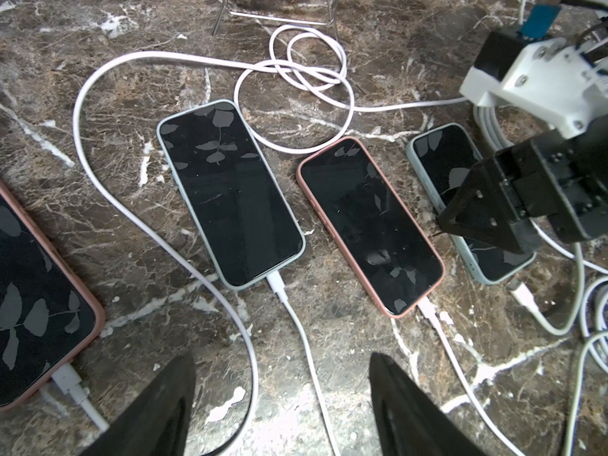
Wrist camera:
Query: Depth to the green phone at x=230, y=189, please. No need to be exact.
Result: 0.21 m
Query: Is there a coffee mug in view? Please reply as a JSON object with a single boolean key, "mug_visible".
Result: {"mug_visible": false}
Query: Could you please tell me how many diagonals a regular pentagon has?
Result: Five diagonals
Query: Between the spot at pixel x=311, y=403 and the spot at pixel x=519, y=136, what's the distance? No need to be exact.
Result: 0.36 m
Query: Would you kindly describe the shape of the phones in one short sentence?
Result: The phones are flat rectangles with rounded corners.
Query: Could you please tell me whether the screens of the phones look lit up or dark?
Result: They look dark
